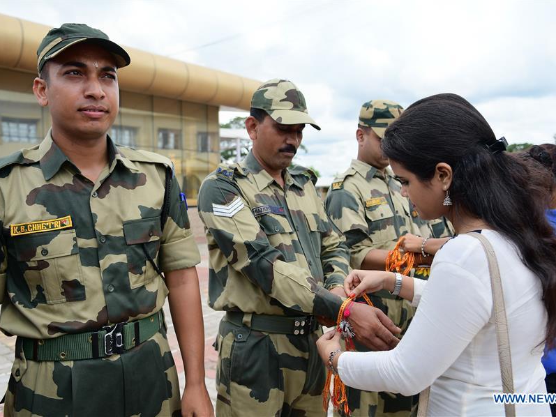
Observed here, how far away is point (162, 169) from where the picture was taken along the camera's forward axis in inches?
82.5

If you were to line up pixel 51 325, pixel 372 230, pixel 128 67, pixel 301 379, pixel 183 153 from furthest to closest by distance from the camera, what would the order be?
pixel 183 153, pixel 128 67, pixel 372 230, pixel 301 379, pixel 51 325

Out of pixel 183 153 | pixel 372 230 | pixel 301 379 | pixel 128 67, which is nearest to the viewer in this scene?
pixel 301 379

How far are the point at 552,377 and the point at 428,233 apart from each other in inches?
70.8

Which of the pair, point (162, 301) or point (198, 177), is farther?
point (198, 177)

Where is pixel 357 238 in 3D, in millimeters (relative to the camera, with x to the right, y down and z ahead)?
(569, 217, 3359)

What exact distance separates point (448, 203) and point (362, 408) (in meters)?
2.08

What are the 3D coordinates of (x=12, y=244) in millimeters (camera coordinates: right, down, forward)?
(-961, 130, 1733)

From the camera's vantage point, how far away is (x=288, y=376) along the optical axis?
243 cm

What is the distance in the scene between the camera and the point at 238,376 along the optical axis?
2.39 metres

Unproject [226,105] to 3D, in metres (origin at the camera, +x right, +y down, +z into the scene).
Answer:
(-1.79, -3.57, 16.40)

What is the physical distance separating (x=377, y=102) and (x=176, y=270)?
2.23 metres

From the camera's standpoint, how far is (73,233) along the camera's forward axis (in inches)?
70.6

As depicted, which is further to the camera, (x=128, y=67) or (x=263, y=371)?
(x=128, y=67)

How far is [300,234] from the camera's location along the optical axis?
2.65 m

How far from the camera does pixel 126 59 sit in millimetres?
1989

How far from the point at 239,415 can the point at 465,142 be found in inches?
67.9

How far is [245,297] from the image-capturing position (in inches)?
95.5

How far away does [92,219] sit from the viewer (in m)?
1.84

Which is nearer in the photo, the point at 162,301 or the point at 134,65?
the point at 162,301

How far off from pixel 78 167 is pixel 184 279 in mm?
639

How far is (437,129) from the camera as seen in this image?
1498mm

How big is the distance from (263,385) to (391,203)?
1.80m
